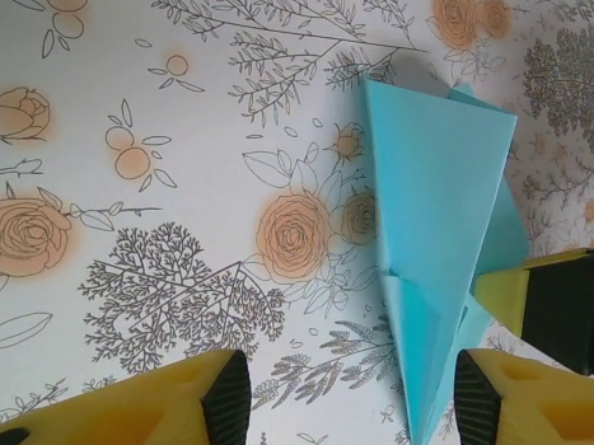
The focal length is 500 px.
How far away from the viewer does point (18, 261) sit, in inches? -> 6.7 in.
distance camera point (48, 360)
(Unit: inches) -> 7.0 in.
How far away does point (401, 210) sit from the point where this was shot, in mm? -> 242 mm.
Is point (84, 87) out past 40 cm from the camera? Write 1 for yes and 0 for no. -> 0
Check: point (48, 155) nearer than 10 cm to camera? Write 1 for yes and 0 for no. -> 0
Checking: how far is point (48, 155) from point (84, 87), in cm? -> 2.7 cm.
